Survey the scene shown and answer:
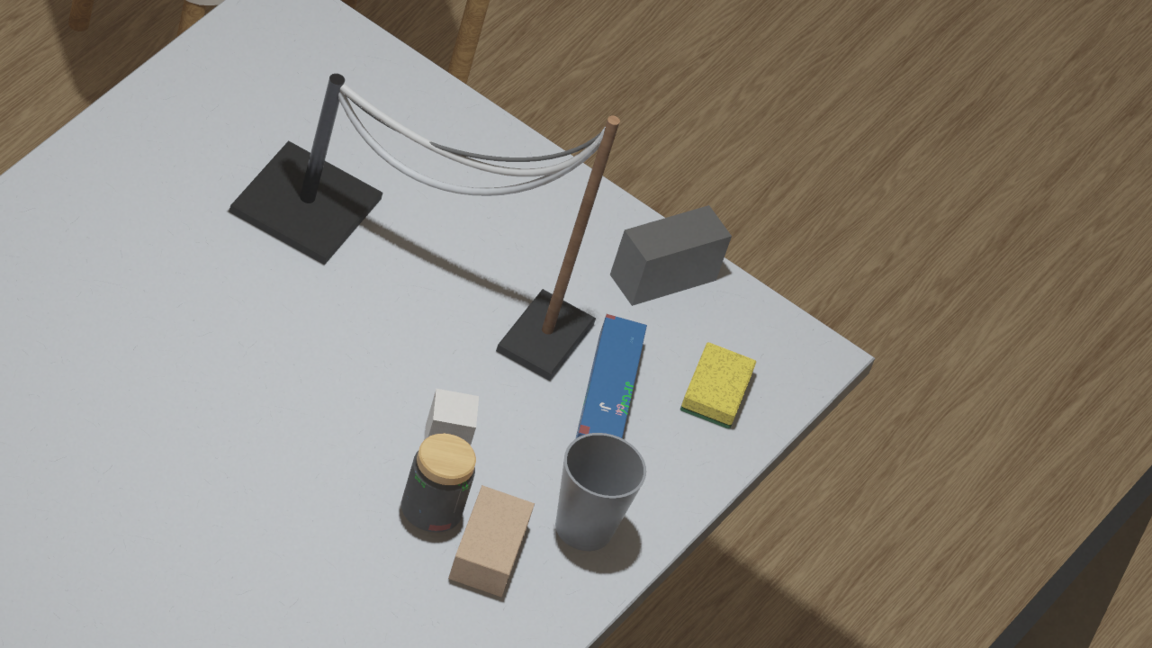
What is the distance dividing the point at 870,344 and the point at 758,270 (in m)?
0.185

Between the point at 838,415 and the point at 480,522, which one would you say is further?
the point at 838,415

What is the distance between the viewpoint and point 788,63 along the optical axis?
21.448 feet

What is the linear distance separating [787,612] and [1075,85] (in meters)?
1.135

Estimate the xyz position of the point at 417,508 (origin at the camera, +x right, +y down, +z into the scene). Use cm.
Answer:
(-16.8, 19.4, 490.1)

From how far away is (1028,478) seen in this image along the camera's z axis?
240.44 inches

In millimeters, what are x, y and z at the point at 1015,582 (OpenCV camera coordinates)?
(566, 333, 5981)

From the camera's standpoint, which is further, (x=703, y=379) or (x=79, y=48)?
(x=79, y=48)

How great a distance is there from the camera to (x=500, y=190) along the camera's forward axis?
503.3 cm

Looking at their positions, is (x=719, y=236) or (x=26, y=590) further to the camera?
(x=719, y=236)

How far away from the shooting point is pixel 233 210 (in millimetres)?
5164

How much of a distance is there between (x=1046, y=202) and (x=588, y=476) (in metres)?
1.663

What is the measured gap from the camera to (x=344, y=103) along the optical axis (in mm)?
5066

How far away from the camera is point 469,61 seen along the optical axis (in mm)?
5979

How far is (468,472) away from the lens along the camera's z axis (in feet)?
15.975

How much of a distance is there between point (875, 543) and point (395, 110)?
1019mm

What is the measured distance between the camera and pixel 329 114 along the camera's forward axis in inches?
200.08
